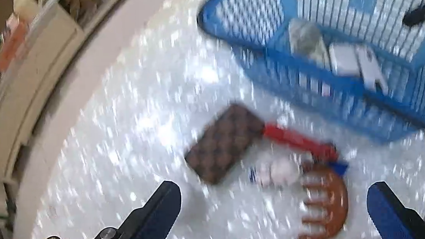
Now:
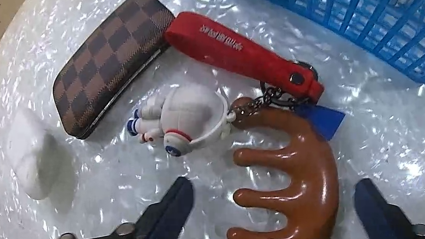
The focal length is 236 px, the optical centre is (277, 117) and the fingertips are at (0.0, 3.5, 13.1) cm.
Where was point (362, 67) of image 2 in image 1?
[357, 138]
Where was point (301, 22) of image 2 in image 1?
[326, 117]
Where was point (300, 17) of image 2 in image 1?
[325, 115]
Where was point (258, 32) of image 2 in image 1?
[305, 125]
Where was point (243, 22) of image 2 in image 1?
[297, 119]
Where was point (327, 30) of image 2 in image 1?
[339, 120]
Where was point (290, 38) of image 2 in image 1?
[321, 127]
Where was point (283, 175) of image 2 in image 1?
[324, 193]
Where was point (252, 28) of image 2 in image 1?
[302, 122]
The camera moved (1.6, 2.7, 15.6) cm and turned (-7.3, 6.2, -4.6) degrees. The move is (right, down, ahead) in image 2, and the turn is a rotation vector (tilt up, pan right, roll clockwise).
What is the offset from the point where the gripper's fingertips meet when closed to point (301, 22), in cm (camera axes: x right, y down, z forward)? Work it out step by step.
Same point in image 1: (326, 117)
Lens distortion: too large to triangulate
Depth by eye ≈ 14.3 cm
Right of the camera ≈ 1.6 cm
Down from the camera ≈ -6.1 cm
Offset = (right, down, depth) - fingertips = (1.6, -6.1, 14.3) - (0.0, 3.5, 13.1) = (1.6, -9.6, 1.2) cm
Between the fingers? no
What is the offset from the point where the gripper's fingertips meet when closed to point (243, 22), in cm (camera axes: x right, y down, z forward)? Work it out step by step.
Same point in image 1: (297, 119)
Lens distortion: too large to triangulate
Depth by eye ≈ 14.3 cm
Right of the camera ≈ -2.1 cm
Down from the camera ≈ -6.1 cm
Offset = (right, down, depth) - fingertips = (-2.1, -6.1, 14.3) - (0.0, 3.5, 13.1) = (-2.1, -9.6, 1.2) cm
Between the fingers? no
